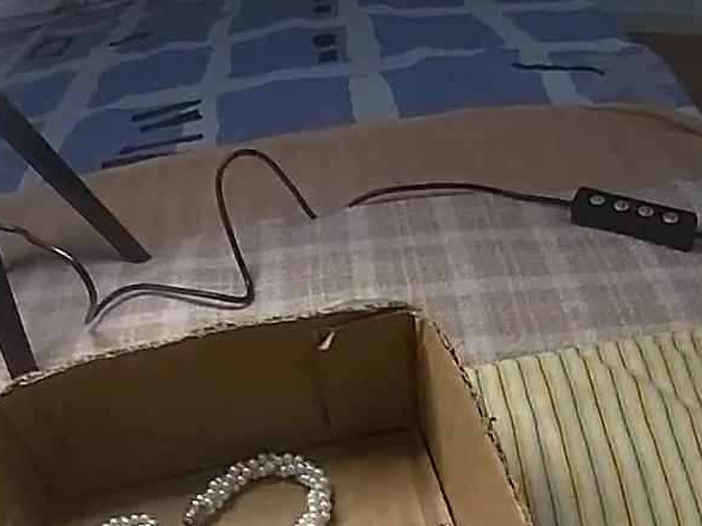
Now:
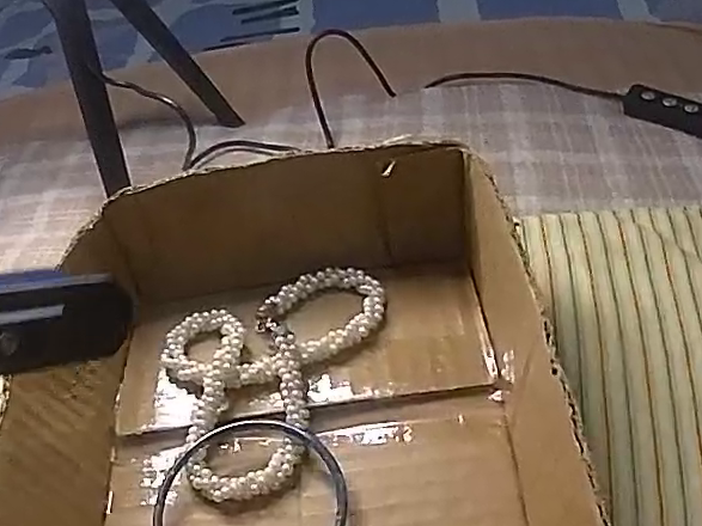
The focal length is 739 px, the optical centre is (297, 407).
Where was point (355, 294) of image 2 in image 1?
[296, 485]
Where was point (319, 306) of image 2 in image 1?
[256, 502]
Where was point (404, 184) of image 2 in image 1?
[346, 356]
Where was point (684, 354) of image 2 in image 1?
[674, 519]
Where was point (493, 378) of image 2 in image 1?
out of view
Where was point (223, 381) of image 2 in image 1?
out of view
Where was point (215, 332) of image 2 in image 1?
out of view
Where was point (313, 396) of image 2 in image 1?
out of view
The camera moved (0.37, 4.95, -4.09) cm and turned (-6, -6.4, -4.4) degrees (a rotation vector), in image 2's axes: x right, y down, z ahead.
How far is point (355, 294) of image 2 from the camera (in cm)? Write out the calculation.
Same point in image 1: (296, 485)
Lens distortion: small
With the camera's turn undone = (296, 485) rotated by (6, 6.4, 4.4) degrees = (376, 410)
Shift in y = 410 - 294 = 116 px
Pixels from centre = 410 - 407 = 3 px
Depth = (focal length * move down - pixels from centre * move ahead) / shift = (739 * 4.95 - 3 * (-4.09)) / 116 = (3658.05 - (-12.27)) / 116 = 3670.32 / 116 = 31.6 cm
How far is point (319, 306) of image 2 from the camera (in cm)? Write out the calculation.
Same point in image 1: (256, 502)
Lens distortion: small
With the camera's turn undone = (256, 502) rotated by (6, 6.4, 4.4) degrees = (334, 424)
Shift in y = 424 - 306 = 118 px
Pixels from centre = 424 - 407 = 17 px
Depth = (focal length * move down - pixels from centre * move ahead) / shift = (739 * 4.95 - 17 * (-4.09)) / 118 = (3658.05 - (-69.53)) / 118 = 3727.58 / 118 = 31.6 cm
